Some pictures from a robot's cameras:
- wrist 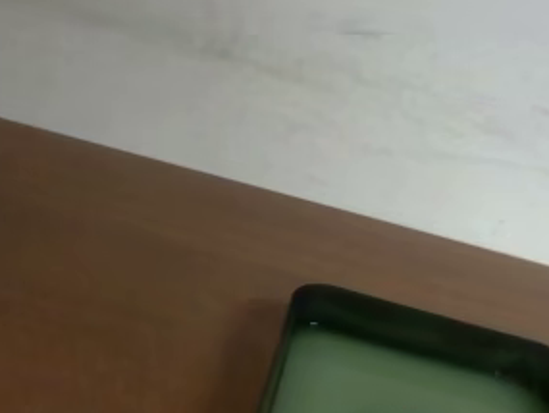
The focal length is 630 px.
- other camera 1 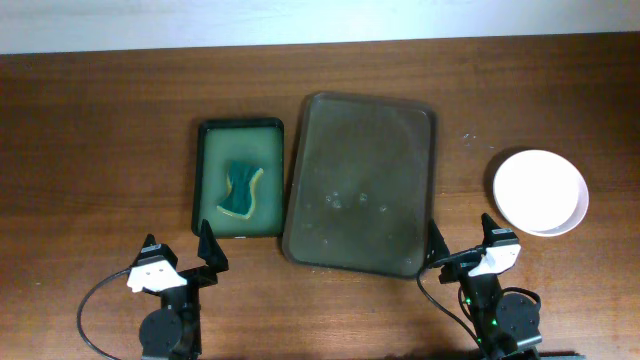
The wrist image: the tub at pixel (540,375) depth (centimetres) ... 39
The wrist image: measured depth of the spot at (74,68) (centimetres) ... 63
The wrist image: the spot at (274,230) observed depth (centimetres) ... 56
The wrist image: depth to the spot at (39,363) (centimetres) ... 35
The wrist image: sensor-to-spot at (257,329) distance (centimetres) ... 42
